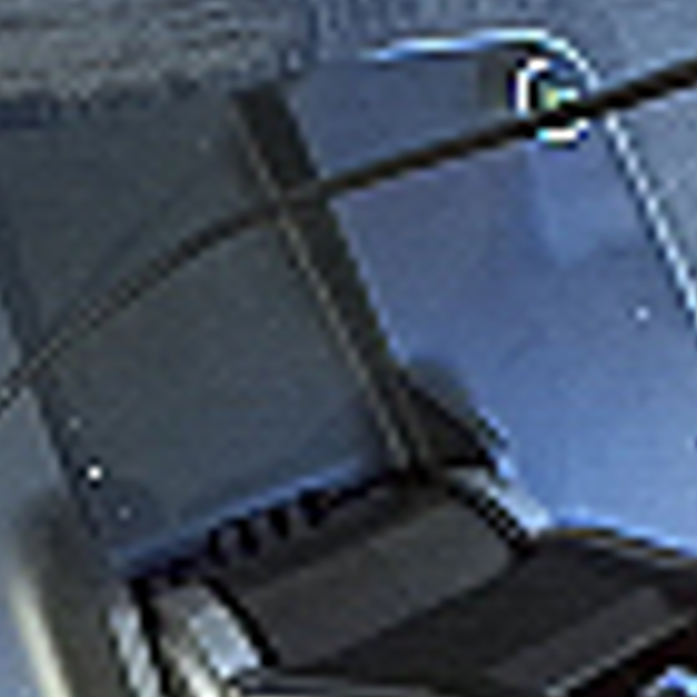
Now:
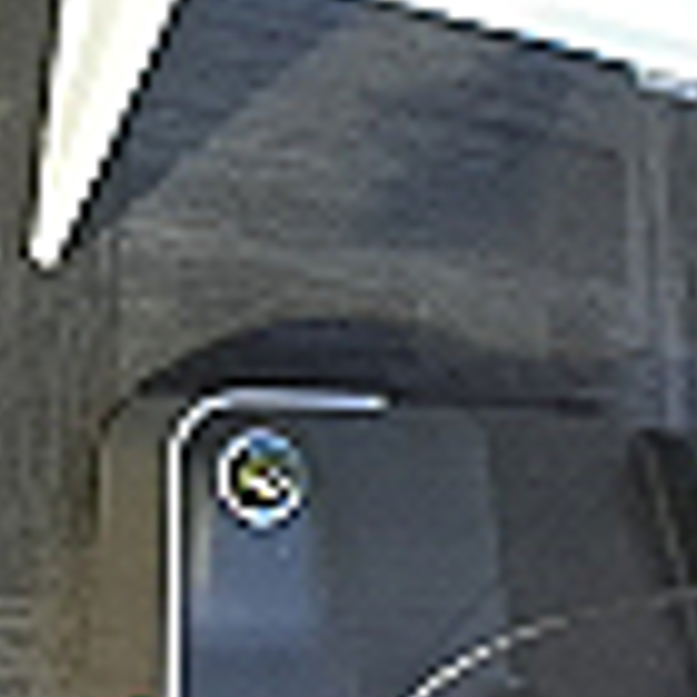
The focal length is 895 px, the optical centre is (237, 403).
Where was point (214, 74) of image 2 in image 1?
out of view
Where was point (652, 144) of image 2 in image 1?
out of view
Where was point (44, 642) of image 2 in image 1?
out of view
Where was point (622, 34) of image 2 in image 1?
out of view
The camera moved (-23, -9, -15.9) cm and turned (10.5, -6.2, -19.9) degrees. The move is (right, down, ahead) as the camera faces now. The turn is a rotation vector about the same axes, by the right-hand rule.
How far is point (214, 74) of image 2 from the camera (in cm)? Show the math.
Same point in image 1: out of view, so can't triangulate
Depth by eye ~ 87.5 cm
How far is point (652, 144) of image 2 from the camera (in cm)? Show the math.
Same point in image 1: out of view, so can't triangulate
Depth by eye ~ 105.4 cm
